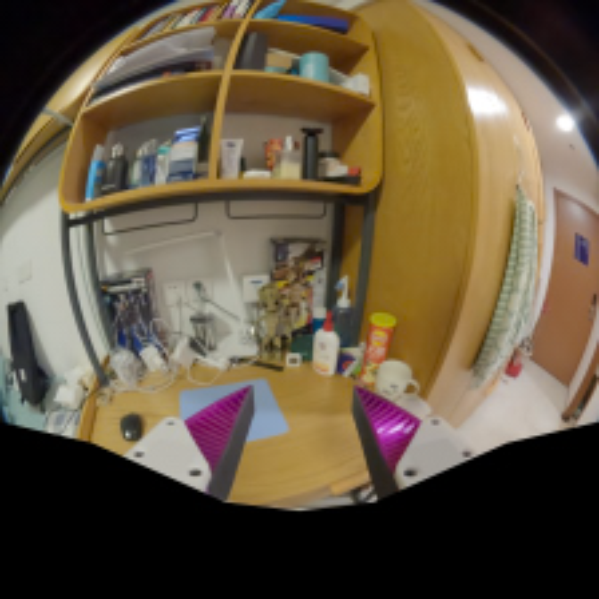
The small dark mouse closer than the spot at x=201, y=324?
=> yes
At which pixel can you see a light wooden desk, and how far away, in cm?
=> x=295, y=461, 41.7 cm
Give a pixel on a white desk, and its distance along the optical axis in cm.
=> not in frame
